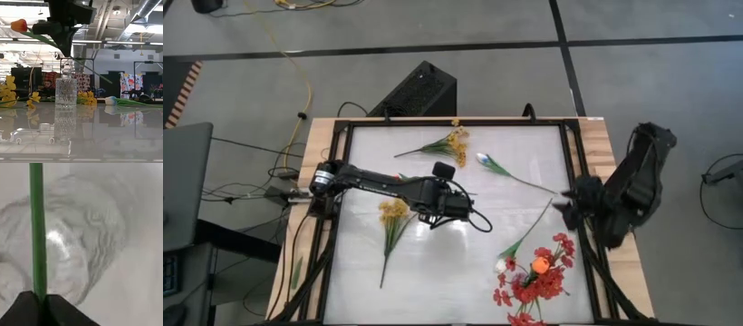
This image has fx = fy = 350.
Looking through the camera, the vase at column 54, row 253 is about 16.6 cm away.
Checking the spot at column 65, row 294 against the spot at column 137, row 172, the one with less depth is the spot at column 65, row 294.
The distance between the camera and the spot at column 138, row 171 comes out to 23.1 cm.
